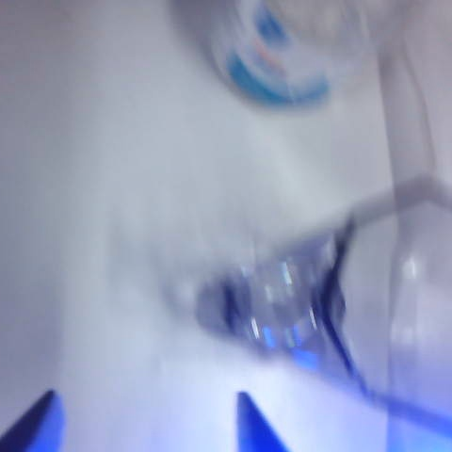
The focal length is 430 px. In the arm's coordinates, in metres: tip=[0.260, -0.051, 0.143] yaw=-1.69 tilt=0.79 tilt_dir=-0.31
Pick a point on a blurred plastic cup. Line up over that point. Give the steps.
Blurred plastic cup: pixel (407, 310)
Spot straight below the gripper: (122, 368)
Offset right in the picture ≈ 0.163 m
Offset up in the picture ≈ 0.034 m
Picture right, in the arm's axes = (cos(yaw), sin(yaw)) = (cos(-1.69), sin(-1.69)) = (-0.119, -0.993)
Picture up, in the arm's axes = (-sin(yaw), cos(yaw)) = (0.993, -0.119)
Move = offset right · picture right + offset up · picture up = 0.163 · (-0.119, -0.993) + 0.034 · (0.993, -0.119) = (0.014, -0.166) m
Goal = tip + move = (0.260, -0.051) + (0.014, -0.166) = (0.274, -0.217) m
Distance to move = √(0.014² + (-0.166)²) = 0.167 m
Already lined up (within 0.02 m)? 0.167 ≥ 0.02, so no
